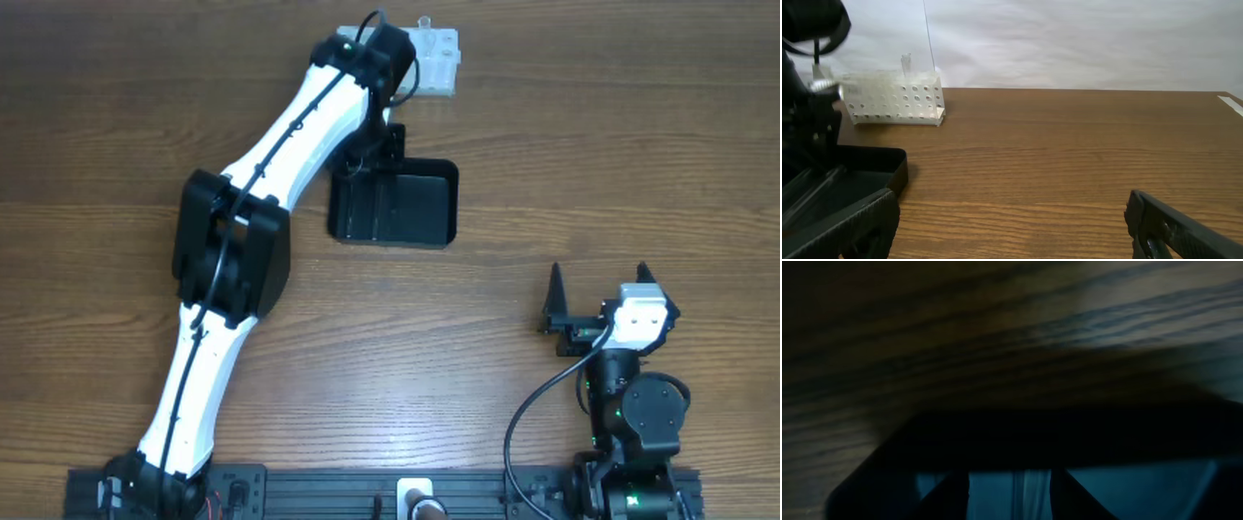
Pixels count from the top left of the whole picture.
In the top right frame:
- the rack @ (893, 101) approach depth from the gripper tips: 323 mm
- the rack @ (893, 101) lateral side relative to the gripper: Left
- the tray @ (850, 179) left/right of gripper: Left
